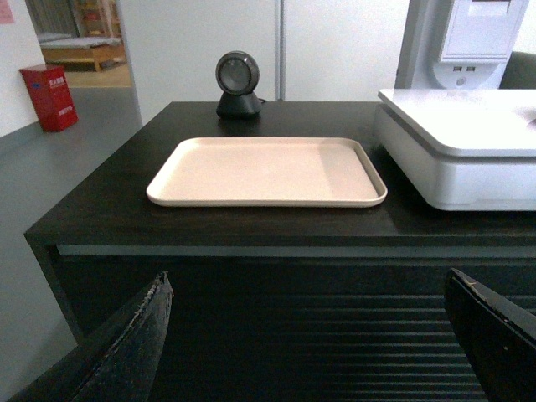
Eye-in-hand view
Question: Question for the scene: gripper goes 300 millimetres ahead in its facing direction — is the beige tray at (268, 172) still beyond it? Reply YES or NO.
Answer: YES

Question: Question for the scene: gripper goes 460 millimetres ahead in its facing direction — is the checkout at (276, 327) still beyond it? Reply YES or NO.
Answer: NO

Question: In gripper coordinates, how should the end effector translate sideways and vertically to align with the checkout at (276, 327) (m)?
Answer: 0.007 metres to the left, then 0.275 metres down

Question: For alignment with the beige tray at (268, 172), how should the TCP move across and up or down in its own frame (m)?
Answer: 0.018 metres to the left, then 0.137 metres down

